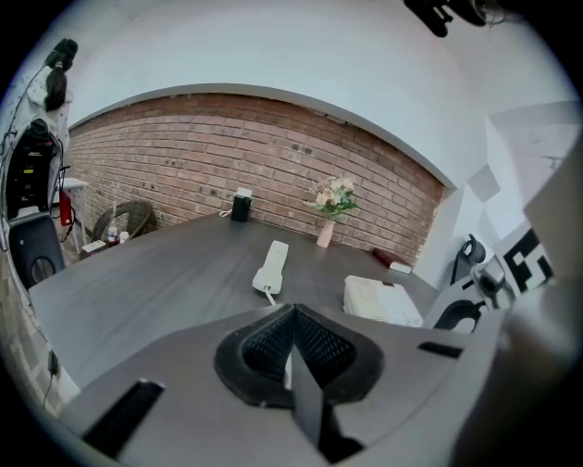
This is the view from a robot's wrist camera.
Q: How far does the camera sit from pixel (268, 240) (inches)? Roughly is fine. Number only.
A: 21
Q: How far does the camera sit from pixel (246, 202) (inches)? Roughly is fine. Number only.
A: 25
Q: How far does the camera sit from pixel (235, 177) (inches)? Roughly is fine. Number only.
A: 28
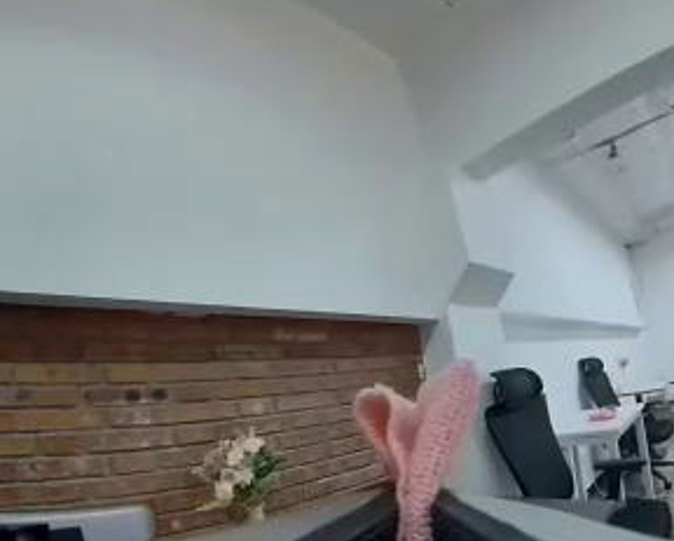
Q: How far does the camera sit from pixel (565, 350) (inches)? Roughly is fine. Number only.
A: 96
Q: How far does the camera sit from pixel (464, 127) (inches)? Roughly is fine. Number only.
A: 64
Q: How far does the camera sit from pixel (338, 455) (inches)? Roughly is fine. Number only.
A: 45
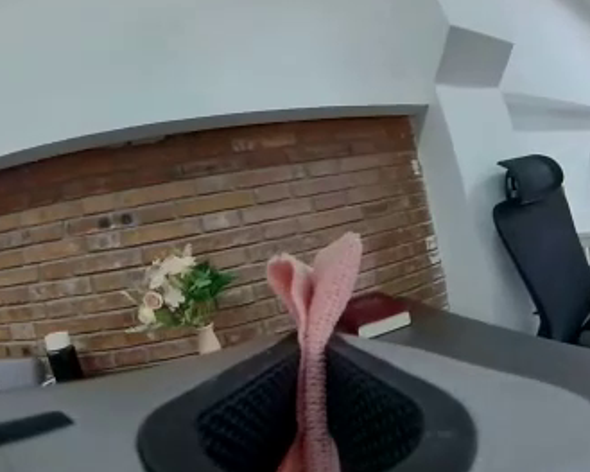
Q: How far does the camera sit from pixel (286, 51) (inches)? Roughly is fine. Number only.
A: 29
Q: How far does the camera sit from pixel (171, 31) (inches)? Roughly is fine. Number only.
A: 25
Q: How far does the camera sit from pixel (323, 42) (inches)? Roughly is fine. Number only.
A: 30
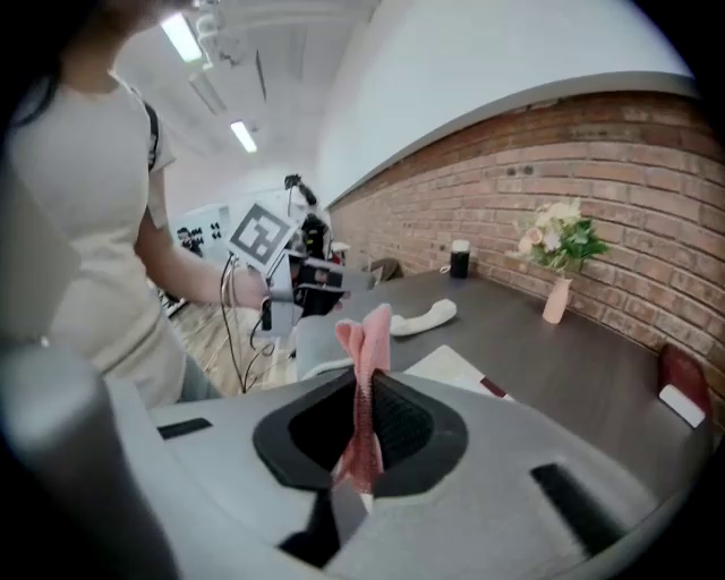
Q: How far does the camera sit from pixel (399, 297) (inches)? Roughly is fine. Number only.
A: 24
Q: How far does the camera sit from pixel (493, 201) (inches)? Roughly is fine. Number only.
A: 23
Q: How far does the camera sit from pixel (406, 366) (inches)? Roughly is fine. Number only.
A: 13
